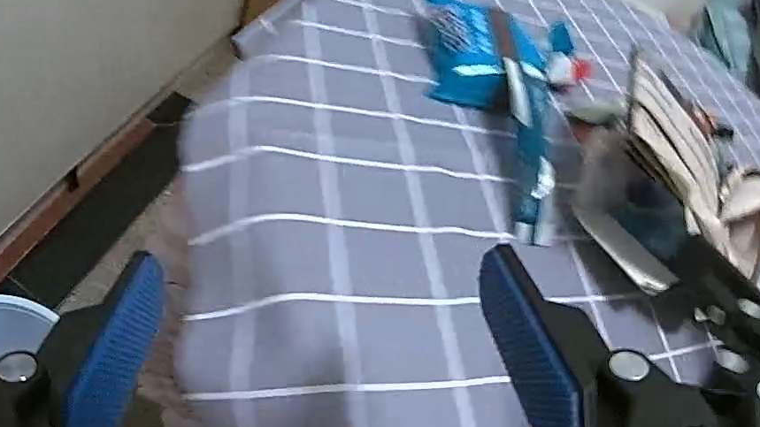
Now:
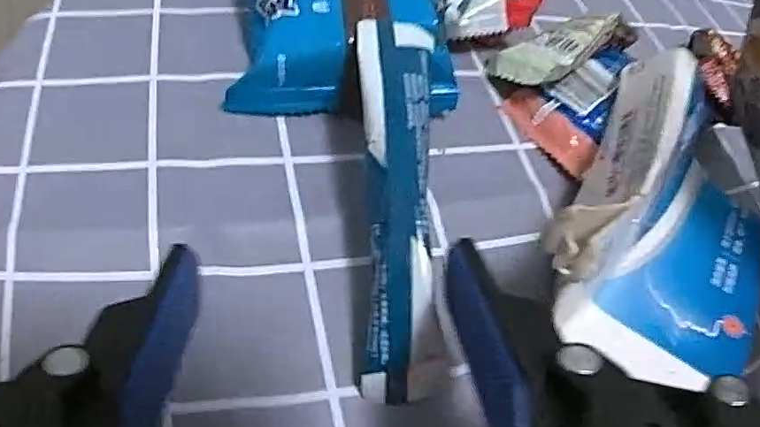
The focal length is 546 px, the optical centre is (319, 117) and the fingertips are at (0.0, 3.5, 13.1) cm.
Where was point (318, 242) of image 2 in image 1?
[486, 167]
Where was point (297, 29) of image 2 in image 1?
[473, 59]
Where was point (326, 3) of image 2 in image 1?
[488, 48]
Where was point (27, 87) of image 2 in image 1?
[305, 62]
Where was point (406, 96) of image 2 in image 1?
[535, 97]
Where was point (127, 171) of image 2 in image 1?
[380, 117]
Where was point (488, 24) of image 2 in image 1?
[561, 76]
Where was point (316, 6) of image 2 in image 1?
[483, 49]
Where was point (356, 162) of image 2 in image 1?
[500, 135]
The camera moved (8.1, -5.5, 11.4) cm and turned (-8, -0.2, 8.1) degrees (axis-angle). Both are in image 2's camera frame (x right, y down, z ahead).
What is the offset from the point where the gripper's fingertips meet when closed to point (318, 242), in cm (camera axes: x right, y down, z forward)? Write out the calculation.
Match in image 1: (486, 167)
Lens distortion: small
Corrected for the turn = (486, 167) rotated by (8, 0.2, -8.1) degrees = (488, 67)
Parallax in y = 67 - 242 = -175 px
Pixels from centre = 67 - 117 = -50 px
Depth = (focal length × move down - pixels from centre × move ahead) / parallax = (546 × (-5.5) - (-50) × 11.4) / (-175) = (-3003 - (-570)) / (-175) = -2433 / (-175) = 13.9 cm
Right of the camera = (x - centre x) × depth / focal length = (318 - 319) × 13.9 / 546 = 0.0 cm
Down from the camera = (y - centre y) × depth / focal length = (242 - 117) × 13.9 / 546 = 3.2 cm
Offset = (right, down, depth) - fingertips = (0.0, 3.2, 13.9) - (0.0, 3.5, 13.1) = (0.0, -0.3, 0.8) cm
Would closing now pinch that exact spot? maybe
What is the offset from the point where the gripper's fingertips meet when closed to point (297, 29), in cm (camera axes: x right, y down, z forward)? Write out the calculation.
Match in image 1: (473, 59)
Lens distortion: small
Corrected for the turn = (473, 59) rotated by (8, 0.2, -8.1) degrees = (464, -42)
Parallax in x = 464 - 297 = 167 px
Pixels from centre = 464 - 319 = 145 px
Depth = (focal length × move right - pixels from centre × move ahead) / parallax = (546 × 8.1 - 145 × 11.4) / 167 = (4422.6 - 1653) / 167 = 2769.6 / 167 = 16.6 cm
Right of the camera = (x - centre x) × depth / focal length = (297 - 319) × 16.6 / 546 = -0.7 cm
Down from the camera = (y - centre y) × depth / focal length = (29 - 117) × 16.6 / 546 = -2.7 cm
Offset = (right, down, depth) - fingertips = (-0.7, -2.7, 16.6) - (0.0, 3.5, 13.1) = (-0.7, -6.2, 3.5) cm
Would closing now pinch that exact spot? no
